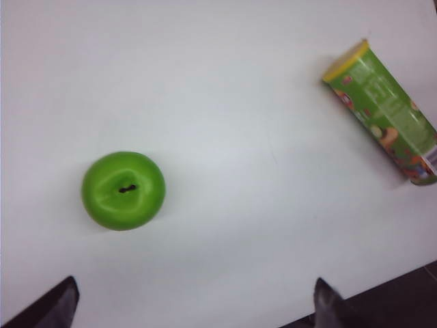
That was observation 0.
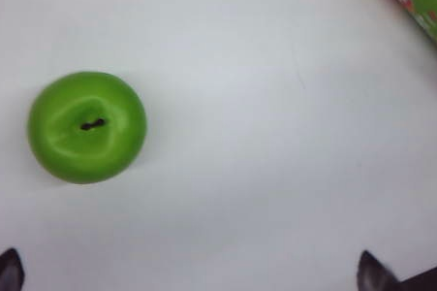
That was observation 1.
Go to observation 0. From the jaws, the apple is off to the left as seen in the photo.
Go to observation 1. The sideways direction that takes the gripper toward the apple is left.
